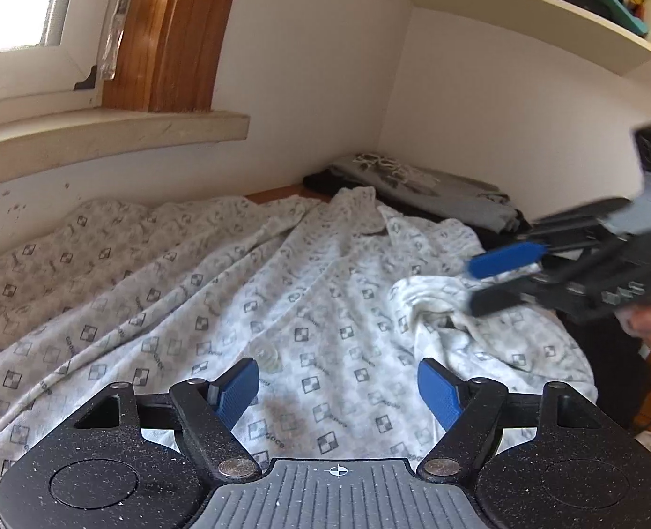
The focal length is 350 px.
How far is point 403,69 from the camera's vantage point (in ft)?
2.460

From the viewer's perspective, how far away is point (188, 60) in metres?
0.272

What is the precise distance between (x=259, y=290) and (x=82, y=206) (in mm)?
179

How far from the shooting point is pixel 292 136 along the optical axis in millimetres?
499

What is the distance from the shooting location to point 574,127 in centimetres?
61.7

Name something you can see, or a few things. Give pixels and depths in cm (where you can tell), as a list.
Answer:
- white garment [219,306]: 21.8 cm
- bookshelf [542,6]

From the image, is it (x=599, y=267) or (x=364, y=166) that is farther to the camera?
(x=364, y=166)

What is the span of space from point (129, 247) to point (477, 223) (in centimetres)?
46.6

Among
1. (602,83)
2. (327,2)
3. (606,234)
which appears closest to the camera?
(606,234)

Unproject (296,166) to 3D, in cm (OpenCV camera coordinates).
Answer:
(-4.7, -15.7, 54.6)

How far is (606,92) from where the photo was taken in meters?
0.544

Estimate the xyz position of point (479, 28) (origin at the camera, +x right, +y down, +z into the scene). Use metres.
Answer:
(0.357, -0.566, 0.631)

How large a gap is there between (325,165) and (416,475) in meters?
0.621

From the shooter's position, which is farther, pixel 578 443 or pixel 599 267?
pixel 599 267

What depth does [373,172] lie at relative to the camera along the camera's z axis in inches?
23.85

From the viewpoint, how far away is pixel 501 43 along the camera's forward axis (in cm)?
62.3

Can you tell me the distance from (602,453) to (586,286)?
0.384 ft

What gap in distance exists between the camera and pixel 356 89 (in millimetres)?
620
